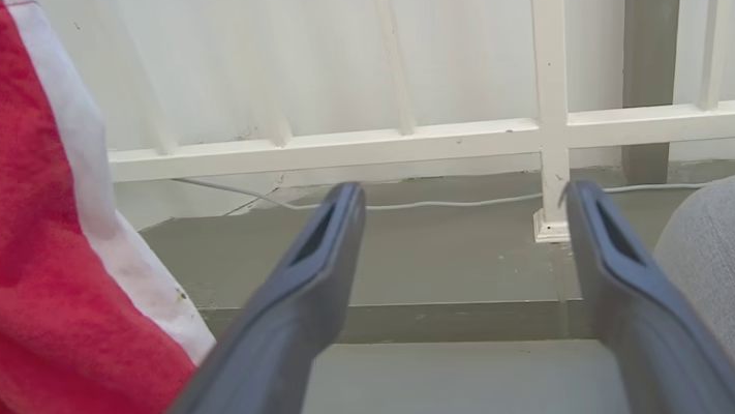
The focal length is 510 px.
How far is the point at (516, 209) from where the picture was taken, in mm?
Approx. 828 millimeters.
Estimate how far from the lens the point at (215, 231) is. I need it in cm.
Approx. 100.3 centimeters.
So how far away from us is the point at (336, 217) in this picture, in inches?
Approx. 3.9 inches.
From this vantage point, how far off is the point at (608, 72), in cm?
Approx. 84.9 centimeters.
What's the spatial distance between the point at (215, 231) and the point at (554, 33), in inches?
Approx. 27.8 inches.
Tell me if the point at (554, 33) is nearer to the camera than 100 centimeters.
Yes.
